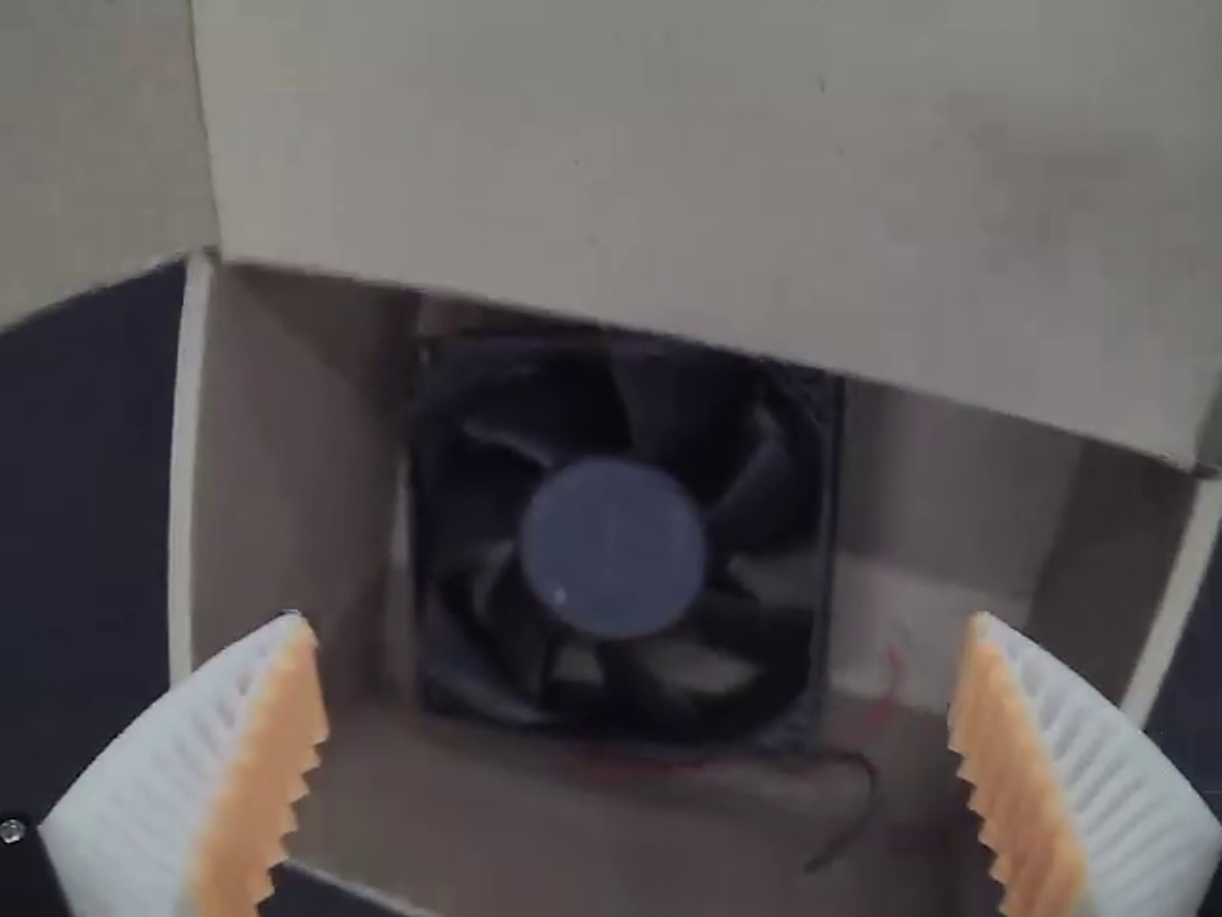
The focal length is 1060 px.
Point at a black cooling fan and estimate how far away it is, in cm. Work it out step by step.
Pixel: (615, 545)
Edges: (417, 527), (831, 548)
Apparent size = √((831 − 417)² + (548 − 527)²) = 415 px
Actual size ≈ 9.7 cm
Distance = focal length × actual size ÷ apparent size = 1060 × 9.7 ÷ 415 = 24.8 cm
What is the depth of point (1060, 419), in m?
0.139
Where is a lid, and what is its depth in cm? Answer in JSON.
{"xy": [726, 172], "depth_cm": 13.6}
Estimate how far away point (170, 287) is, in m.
0.287
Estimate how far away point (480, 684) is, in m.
0.254
